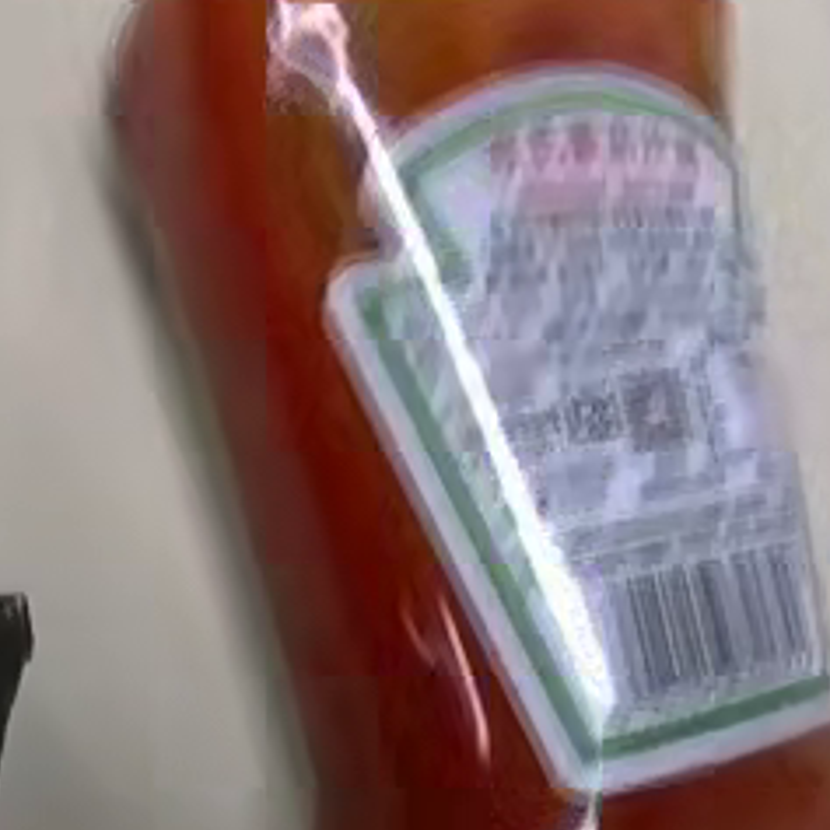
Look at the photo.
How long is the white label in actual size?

0.065 m

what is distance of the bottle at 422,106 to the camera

0.127 m

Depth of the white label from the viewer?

0.125 m

